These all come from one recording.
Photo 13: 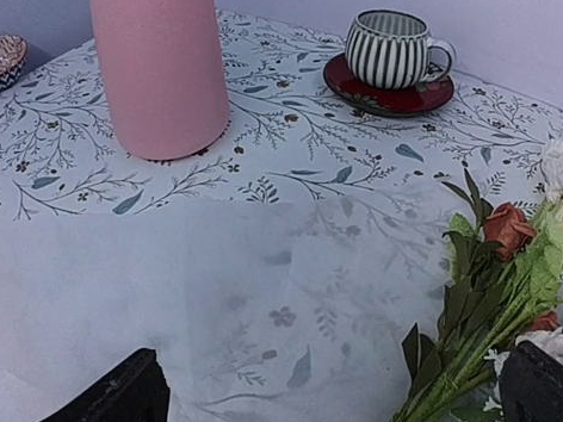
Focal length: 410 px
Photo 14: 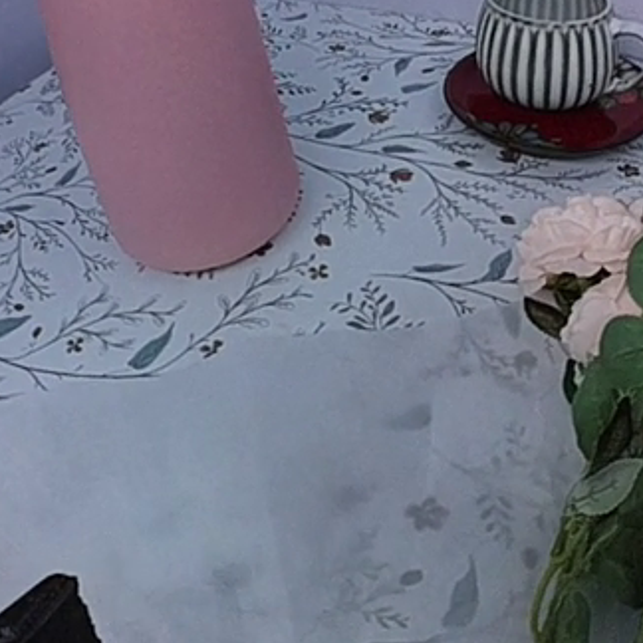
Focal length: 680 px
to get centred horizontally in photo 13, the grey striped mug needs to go left.
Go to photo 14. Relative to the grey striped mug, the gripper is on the left.
